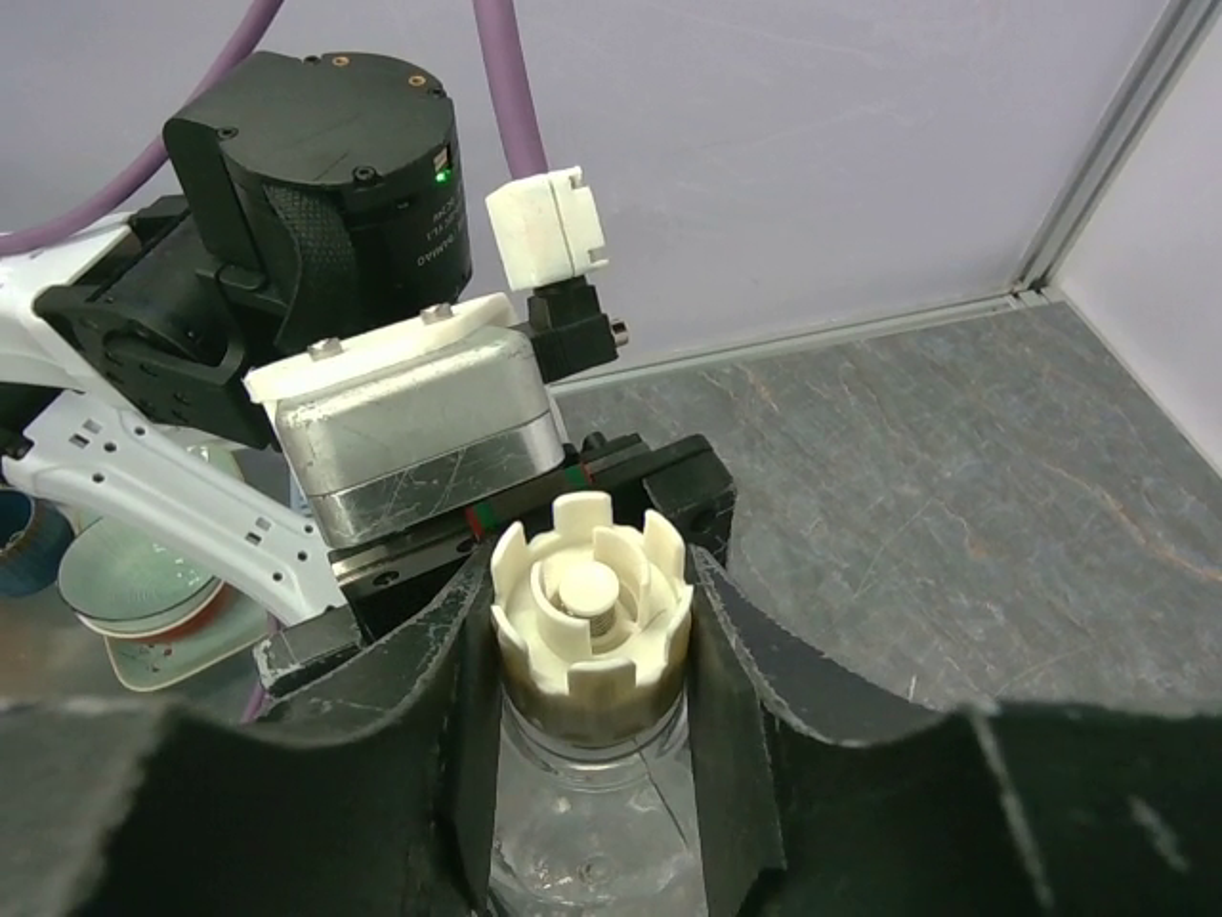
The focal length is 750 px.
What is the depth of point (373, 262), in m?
0.184
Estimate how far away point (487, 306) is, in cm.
13.7
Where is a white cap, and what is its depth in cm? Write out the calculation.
Pixel: (592, 612)
Endpoints: (592, 493), (592, 744)
Span in the image = 744 − 493 = 251 px
Physical span ≈ 3.9 cm
Depth = focal length × physical span / span in the image = 750 × 3.9 / 251 = 11.7 cm
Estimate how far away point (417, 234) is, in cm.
18.5
